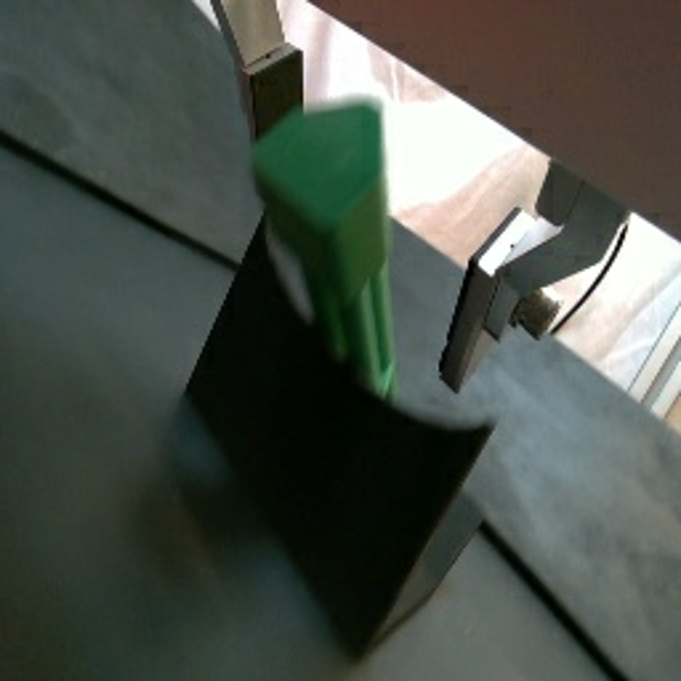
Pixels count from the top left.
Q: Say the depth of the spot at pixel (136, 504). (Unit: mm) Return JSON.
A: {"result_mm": 127}
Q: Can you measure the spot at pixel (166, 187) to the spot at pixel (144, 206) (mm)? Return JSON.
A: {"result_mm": 29}
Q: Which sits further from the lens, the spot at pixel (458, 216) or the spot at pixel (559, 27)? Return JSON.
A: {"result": "spot at pixel (458, 216)"}
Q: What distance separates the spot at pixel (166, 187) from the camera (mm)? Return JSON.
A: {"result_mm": 387}
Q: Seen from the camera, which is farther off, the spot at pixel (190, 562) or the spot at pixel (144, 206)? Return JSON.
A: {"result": "spot at pixel (144, 206)"}
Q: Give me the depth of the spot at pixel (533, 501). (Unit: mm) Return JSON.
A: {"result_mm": 340}
